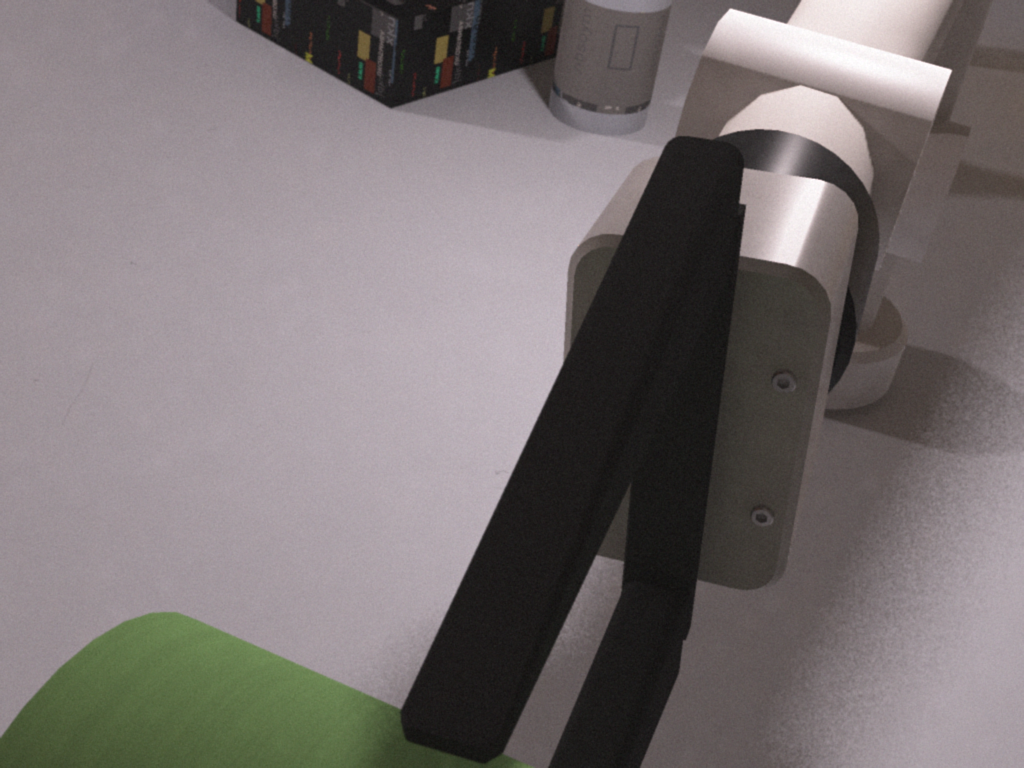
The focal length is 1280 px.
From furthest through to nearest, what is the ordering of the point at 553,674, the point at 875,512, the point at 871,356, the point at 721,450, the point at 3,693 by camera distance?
the point at 871,356 > the point at 875,512 > the point at 553,674 > the point at 3,693 > the point at 721,450

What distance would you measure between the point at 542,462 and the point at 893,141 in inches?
9.23

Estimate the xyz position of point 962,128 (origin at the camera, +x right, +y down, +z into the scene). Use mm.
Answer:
(198, -112, 563)

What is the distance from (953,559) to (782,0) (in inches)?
26.70

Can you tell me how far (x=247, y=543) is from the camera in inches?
19.60

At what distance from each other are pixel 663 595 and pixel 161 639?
141mm

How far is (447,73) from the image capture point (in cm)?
84.4

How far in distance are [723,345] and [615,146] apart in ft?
1.94

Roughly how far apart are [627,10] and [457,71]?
128mm

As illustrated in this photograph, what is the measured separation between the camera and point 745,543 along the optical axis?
27.8 cm

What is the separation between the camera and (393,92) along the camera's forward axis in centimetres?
81.4

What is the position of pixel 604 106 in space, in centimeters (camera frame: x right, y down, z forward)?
(5.9, -17.8, 82.0)

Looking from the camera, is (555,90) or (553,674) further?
(555,90)

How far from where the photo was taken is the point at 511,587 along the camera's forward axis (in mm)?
159

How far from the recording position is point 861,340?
610 mm

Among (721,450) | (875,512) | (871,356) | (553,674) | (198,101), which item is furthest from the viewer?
(198,101)

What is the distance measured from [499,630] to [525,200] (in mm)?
610

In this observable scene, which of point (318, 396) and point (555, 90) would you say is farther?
point (555, 90)

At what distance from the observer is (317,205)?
2.334ft

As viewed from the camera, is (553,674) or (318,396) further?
(318,396)

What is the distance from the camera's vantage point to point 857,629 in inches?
19.89

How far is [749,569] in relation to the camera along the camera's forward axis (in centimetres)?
28.1

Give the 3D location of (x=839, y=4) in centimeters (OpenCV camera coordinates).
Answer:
(10.4, -12.1, 40.8)
